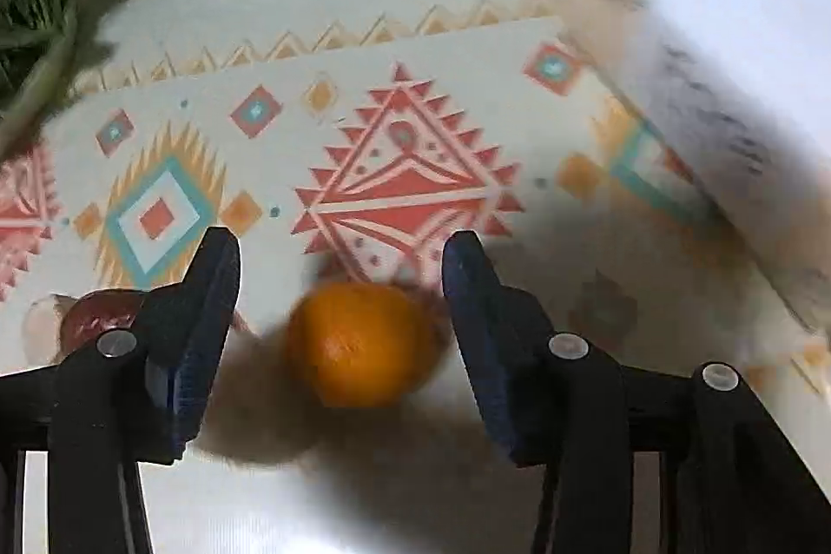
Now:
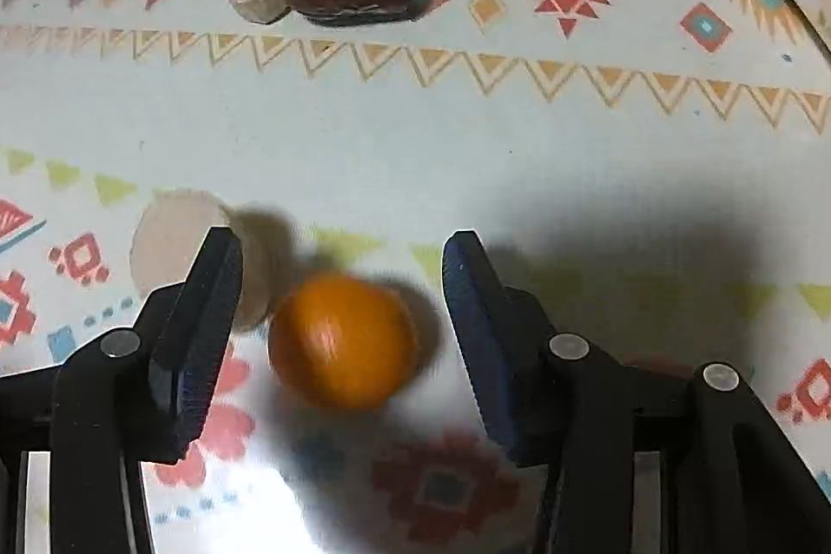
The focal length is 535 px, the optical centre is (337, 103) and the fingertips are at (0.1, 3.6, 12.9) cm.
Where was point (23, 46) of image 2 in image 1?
out of view
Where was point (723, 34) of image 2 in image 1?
[629, 318]
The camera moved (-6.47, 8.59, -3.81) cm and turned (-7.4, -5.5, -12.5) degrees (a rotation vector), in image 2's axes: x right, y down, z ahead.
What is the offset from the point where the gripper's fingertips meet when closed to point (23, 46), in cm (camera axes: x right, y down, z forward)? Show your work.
Match in image 1: out of view, so can't triangulate
Depth ≈ 25.2 cm
Right of the camera ≈ -17.0 cm
Down from the camera ≈ -3.1 cm
Offset = (right, down, depth) - fingertips = (-17.0, -3.1, 25.2) - (0.1, 3.6, 12.9) = (-17.1, -6.7, 12.3) cm
Between the fingers? no
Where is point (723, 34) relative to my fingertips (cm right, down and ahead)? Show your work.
Match in image 1: (629, 318)
Lens distortion: too large to triangulate
Depth ≈ 15.9 cm
Right of the camera ≈ 14.3 cm
Down from the camera ≈ -2.6 cm
Offset = (right, down, depth) - fingertips = (14.3, -2.6, 15.9) - (0.1, 3.6, 12.9) = (14.2, -6.2, 3.0) cm
Between the fingers? no
